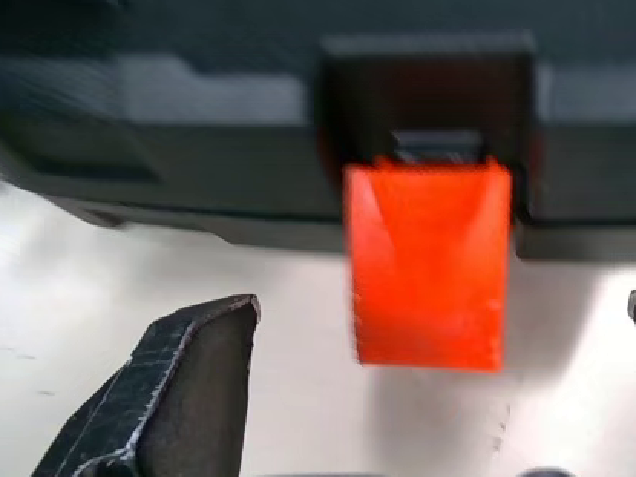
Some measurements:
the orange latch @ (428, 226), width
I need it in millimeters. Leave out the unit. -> 26
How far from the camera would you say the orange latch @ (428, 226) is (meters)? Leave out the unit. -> 0.102
